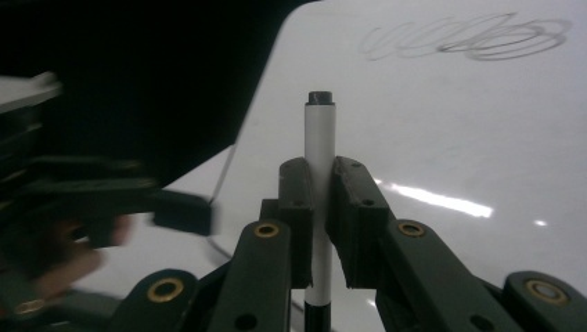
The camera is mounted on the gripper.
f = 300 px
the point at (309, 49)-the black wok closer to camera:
Not in view.
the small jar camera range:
Not in this picture.
